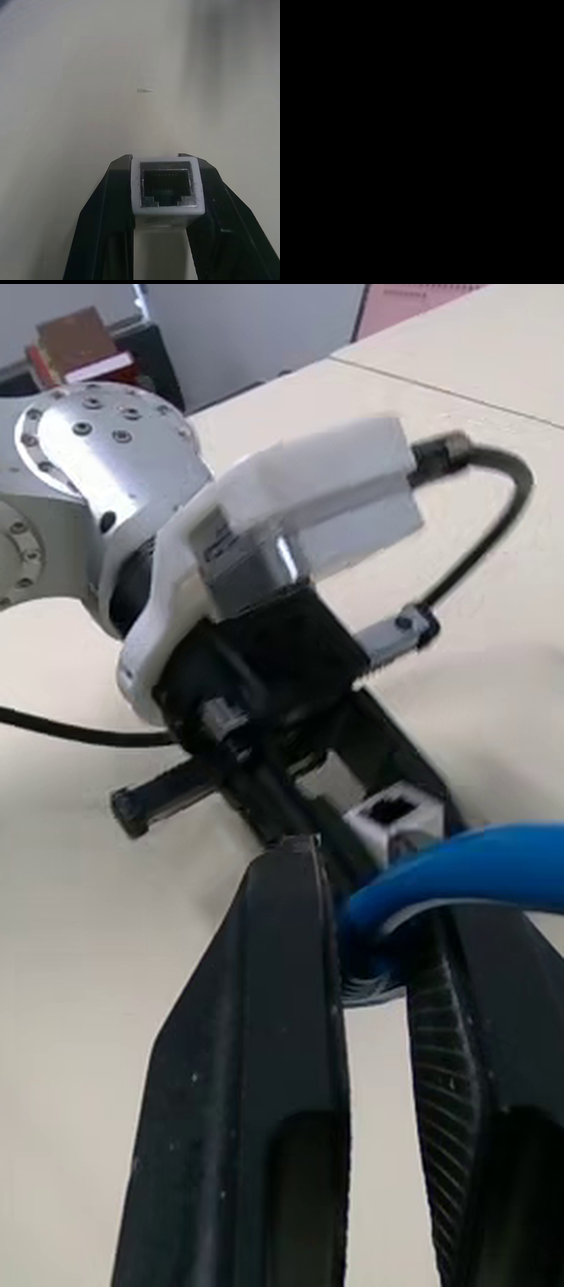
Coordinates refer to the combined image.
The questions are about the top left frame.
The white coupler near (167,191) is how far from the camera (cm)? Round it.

7 cm.

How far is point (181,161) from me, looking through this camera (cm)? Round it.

7 cm.

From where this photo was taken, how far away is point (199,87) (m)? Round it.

0.14 m.

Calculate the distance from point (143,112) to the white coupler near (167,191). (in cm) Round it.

7 cm.

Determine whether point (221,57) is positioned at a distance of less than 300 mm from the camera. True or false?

True.

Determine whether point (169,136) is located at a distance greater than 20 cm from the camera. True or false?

False.

